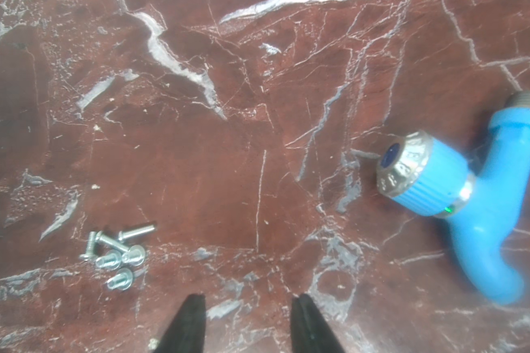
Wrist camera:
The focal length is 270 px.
planar end effector move to the blue tap fitting seen at (427, 179) ... Right by 0.089 m; up by 0.015 m.
distance from camera to the blue tap fitting seen at (427, 179) ... 0.136 m.
